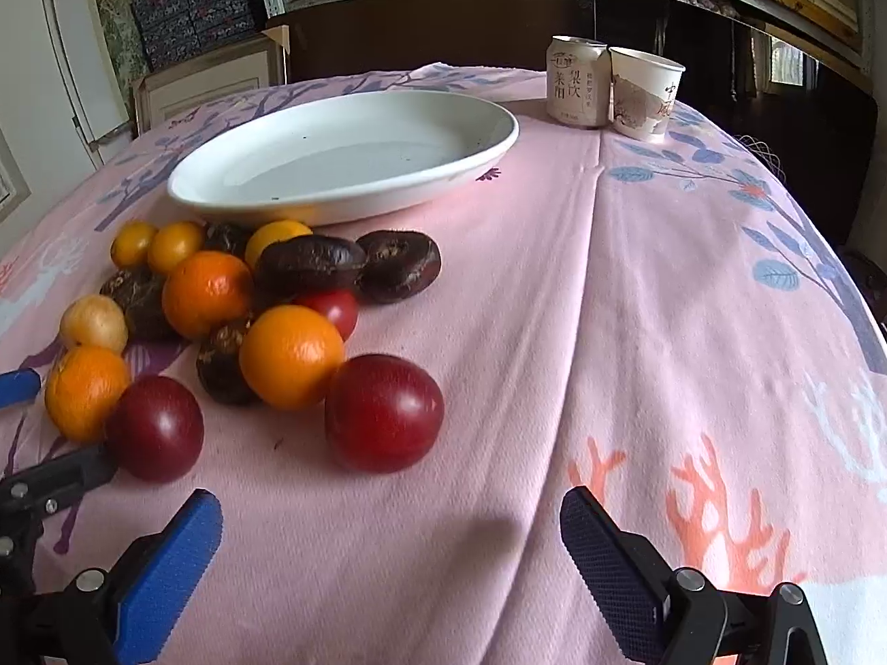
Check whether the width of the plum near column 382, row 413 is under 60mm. yep
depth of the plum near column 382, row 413 119mm
